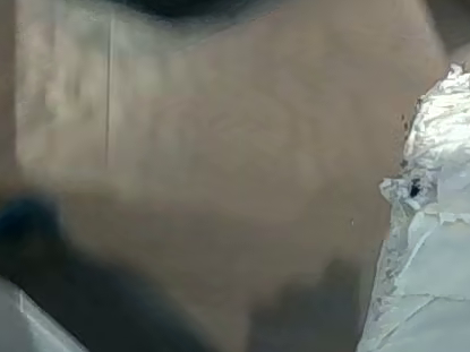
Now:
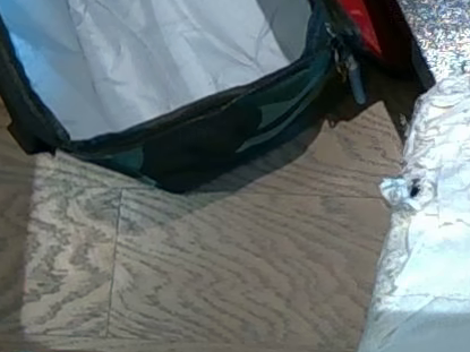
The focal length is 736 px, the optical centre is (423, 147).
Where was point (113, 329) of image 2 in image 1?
[113, 165]
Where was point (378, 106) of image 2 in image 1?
out of view
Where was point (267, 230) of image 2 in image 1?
[266, 64]
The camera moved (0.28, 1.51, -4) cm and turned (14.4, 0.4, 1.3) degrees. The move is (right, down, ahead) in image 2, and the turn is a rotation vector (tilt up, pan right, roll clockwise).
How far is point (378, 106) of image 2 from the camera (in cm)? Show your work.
In image 1: out of view, so can't triangulate
Depth by eye ≈ 66.4 cm
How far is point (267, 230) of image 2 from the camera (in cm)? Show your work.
In image 1: (266, 64)
Lens distortion: small
With the camera's turn undone = (266, 64) rotated by (-14.4, -0.4, -1.3) degrees = (260, 254)
Shift in y = 254 - 230 = 24 px
Pixels from centre = 254 - 147 = 107 px
Depth = (focal length × move down - pixels from centre × move ahead) / shift = (736 × 1.51 - 107 × (-4)) / 24 = (1111.36 - (-428)) / 24 = 1539.36 / 24 = 64.1 cm
